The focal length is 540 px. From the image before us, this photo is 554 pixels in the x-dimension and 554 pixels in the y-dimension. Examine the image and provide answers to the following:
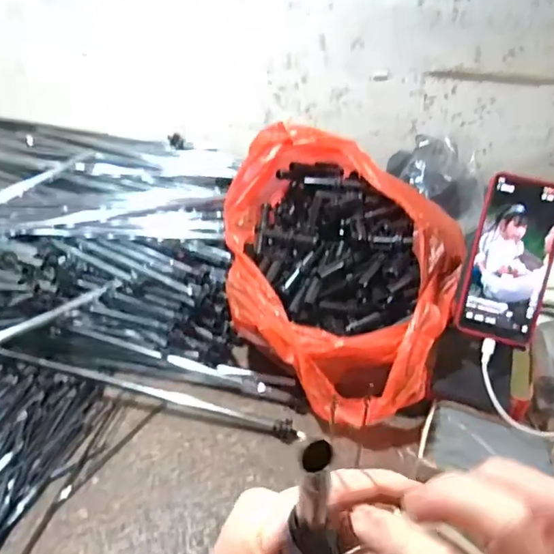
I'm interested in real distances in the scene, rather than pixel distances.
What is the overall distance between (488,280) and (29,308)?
0.48m

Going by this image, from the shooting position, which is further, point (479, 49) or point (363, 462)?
point (479, 49)

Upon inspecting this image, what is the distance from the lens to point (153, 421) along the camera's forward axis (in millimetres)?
567

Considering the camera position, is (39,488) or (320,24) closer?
(39,488)

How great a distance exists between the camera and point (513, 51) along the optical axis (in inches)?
29.30

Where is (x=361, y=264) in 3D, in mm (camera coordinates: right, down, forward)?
(94, -14, 579)

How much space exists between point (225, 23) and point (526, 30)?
42.1 centimetres

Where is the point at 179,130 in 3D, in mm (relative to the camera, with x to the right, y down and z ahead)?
(-137, -213, 806)

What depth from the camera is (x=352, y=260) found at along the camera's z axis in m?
0.58

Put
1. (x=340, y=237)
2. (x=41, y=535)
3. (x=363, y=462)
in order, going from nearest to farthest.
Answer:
(x=41, y=535), (x=363, y=462), (x=340, y=237)

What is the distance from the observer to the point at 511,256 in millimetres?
514

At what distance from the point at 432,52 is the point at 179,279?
48.0 centimetres

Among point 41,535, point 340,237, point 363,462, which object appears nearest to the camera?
point 41,535

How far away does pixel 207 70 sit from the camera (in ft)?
2.51

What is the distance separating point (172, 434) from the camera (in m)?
0.56

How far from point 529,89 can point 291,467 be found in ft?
2.11

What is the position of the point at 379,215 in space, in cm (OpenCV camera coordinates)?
(12.2, -7.2, 62.0)

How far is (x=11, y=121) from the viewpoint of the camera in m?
0.78

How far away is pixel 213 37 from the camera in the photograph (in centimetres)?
74.0

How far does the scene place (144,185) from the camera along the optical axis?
0.79 m

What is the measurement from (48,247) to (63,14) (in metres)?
0.32

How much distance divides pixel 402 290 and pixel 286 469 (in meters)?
0.21

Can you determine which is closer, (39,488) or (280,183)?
(39,488)
